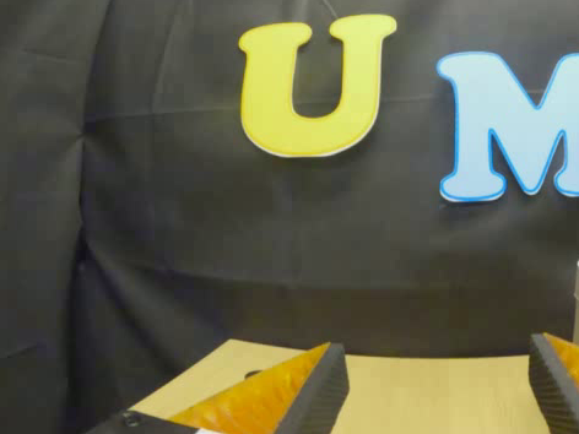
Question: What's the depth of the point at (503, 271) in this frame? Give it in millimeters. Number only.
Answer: 686

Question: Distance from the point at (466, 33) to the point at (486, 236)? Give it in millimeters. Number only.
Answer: 479

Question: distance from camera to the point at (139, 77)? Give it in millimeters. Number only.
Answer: 946

